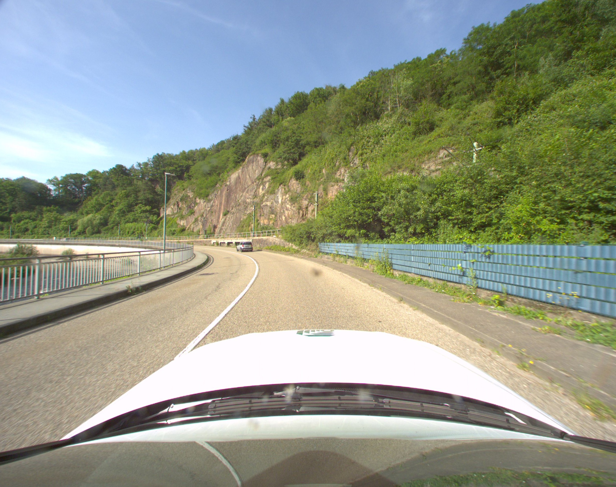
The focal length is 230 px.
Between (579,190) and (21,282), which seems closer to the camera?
(21,282)

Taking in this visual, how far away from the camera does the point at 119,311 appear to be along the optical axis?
6.11 meters

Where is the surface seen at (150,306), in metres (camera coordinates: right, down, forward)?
(-4.52, 1.77, 6.42)

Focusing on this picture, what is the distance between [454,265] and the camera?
20.2ft

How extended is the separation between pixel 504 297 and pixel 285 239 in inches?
1164

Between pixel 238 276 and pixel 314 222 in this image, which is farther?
pixel 314 222

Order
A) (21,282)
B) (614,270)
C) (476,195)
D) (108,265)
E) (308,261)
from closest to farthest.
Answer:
(614,270)
(21,282)
(108,265)
(476,195)
(308,261)

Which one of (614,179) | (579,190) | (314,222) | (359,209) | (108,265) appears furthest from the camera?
(314,222)

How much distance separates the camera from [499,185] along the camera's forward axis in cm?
1054

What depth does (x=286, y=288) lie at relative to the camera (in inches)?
312

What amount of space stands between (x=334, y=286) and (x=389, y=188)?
952 centimetres

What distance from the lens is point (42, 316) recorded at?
17.4 ft

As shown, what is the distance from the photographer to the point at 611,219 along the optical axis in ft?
23.1

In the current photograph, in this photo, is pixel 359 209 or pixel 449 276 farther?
pixel 359 209

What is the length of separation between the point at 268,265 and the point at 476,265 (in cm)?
1288

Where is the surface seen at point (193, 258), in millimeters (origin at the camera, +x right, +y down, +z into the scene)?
(-12052, 1672, 23340)

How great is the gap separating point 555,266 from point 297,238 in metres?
25.1

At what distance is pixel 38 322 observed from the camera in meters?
5.20

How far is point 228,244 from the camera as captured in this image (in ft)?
177

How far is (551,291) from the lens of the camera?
14.6 feet

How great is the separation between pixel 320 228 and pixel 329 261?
4653 mm

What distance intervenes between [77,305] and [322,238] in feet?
51.8

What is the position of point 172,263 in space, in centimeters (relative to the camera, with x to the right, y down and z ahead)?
(-974, 148, 1607)
